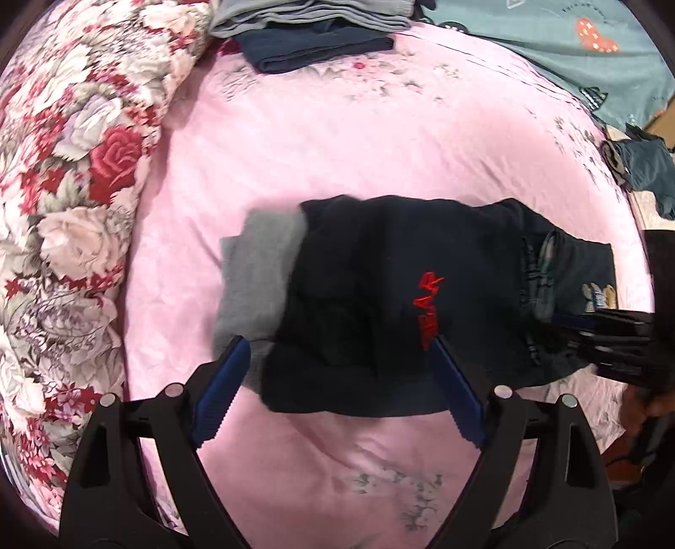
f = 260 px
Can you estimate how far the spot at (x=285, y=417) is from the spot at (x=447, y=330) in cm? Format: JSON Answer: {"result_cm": 13.4}
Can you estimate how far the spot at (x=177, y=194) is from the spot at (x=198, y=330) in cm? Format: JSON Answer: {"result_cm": 12.7}
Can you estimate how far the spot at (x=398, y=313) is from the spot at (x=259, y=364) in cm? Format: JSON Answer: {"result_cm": 9.4}
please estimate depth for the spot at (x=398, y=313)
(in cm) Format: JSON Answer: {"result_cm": 16.9}
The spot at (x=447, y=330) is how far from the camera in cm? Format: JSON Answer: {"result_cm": 17.6}
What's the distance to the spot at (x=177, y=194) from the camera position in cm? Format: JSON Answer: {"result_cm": 20.3}
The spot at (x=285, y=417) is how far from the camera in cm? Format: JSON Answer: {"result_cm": 16.2}
